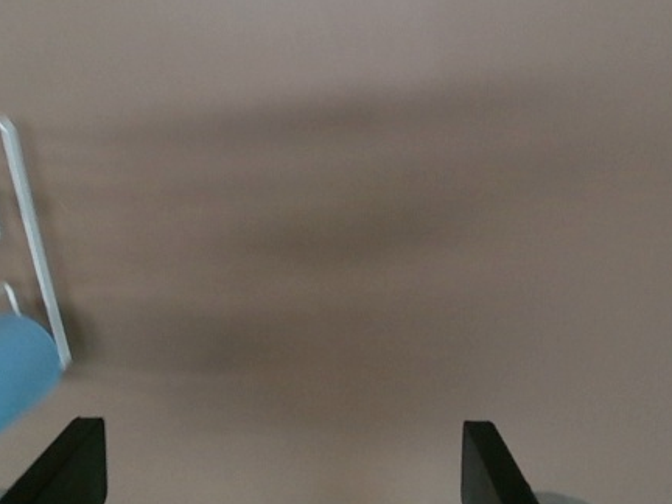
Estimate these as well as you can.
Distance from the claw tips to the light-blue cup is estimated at 36.6 cm.
